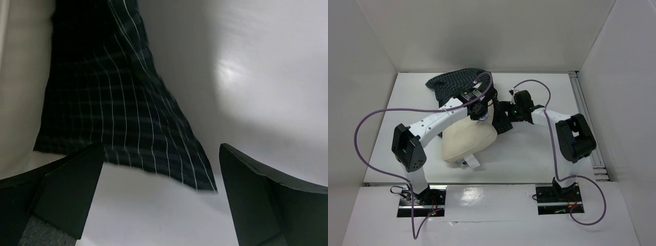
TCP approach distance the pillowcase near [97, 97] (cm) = 7.8
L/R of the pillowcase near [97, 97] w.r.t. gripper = left
